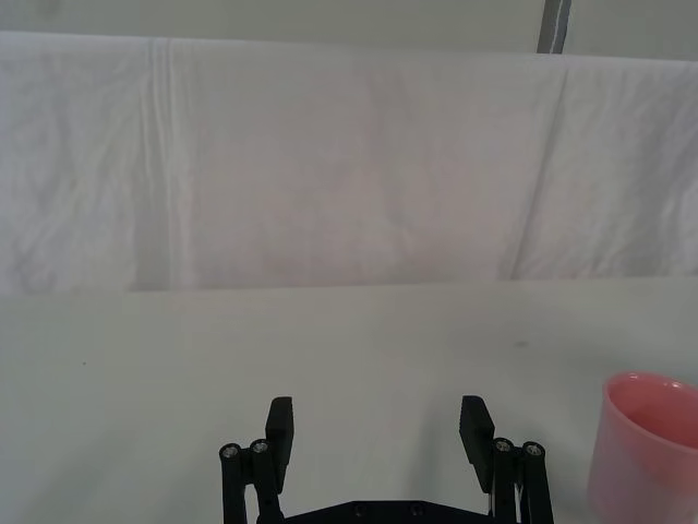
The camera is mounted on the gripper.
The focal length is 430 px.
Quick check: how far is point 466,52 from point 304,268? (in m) Approx. 0.346 meters
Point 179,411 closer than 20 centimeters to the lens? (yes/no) No
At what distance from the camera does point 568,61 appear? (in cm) Approx. 53.8 centimeters
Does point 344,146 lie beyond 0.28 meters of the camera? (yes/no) Yes
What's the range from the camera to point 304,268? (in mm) Approx. 615 millimeters
